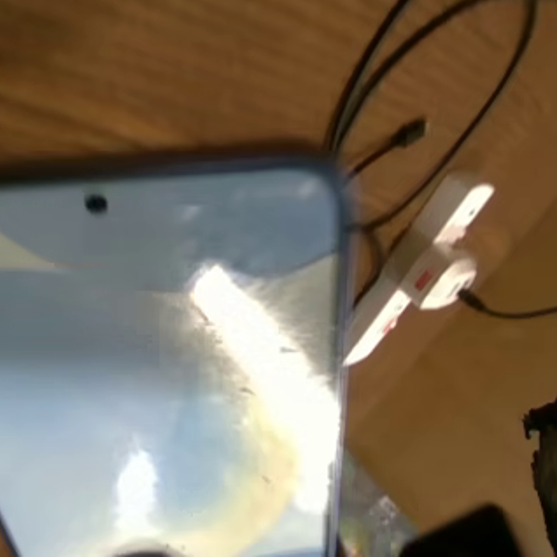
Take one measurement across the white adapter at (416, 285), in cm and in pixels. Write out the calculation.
True size ≈ 19.8 cm
Opposite edges: (365, 356), (489, 186)
Apparent size = √((489 - 365)² + (356 - 186)²) = 210 px
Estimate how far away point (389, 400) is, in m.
0.903
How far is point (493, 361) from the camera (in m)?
0.815
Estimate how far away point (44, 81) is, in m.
0.181
